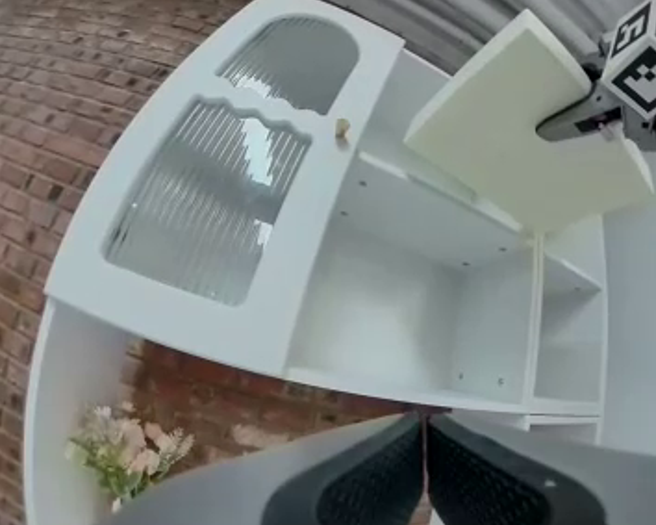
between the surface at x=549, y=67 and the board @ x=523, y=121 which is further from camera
The board @ x=523, y=121
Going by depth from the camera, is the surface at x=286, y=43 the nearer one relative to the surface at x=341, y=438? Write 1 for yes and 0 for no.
0
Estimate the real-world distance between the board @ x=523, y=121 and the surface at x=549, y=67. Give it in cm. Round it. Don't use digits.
Eight centimetres
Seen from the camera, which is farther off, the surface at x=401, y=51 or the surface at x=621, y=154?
The surface at x=401, y=51
